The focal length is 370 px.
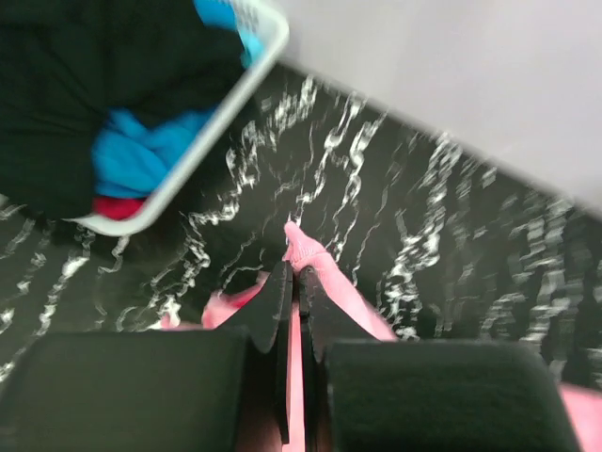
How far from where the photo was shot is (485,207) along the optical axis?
570 mm

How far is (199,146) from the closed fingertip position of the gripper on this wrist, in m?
0.280

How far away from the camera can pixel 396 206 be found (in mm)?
537

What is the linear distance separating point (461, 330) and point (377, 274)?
0.139 meters

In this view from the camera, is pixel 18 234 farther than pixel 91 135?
Yes

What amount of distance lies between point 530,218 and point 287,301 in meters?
0.605

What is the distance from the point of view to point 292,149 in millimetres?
530

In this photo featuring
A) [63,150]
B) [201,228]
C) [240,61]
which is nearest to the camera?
[63,150]

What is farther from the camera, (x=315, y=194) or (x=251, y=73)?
(x=315, y=194)

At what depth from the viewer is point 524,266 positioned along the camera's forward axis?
1.814ft

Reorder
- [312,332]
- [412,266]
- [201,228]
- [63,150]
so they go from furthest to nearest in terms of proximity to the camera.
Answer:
[412,266] > [201,228] > [63,150] > [312,332]

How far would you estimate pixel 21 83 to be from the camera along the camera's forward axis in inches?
12.80

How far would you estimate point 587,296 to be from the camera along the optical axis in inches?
22.07

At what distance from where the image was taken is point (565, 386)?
19.99 inches

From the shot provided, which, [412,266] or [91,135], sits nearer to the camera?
[91,135]

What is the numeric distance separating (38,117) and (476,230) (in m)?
0.560

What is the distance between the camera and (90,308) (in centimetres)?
41.6

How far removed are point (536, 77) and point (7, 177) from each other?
57.2 cm

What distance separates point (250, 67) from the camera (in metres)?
0.439

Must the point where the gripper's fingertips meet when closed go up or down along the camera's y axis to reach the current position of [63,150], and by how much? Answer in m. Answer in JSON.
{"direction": "up", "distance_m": 0.091}

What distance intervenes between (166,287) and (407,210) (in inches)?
13.70

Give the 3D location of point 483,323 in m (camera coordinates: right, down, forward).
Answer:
(0.253, 0.132, 0.511)

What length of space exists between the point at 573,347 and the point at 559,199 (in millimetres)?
237

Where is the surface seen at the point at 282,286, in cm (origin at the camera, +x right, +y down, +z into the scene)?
(-0.6, 1.8, 11.7)

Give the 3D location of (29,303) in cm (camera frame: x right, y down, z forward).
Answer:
(-30.4, 8.3, 40.5)

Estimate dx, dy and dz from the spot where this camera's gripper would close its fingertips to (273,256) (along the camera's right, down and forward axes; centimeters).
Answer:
(-3.6, 1.6, 32.9)

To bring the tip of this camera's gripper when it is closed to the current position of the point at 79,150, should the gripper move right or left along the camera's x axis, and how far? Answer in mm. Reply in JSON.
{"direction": "left", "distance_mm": 201}
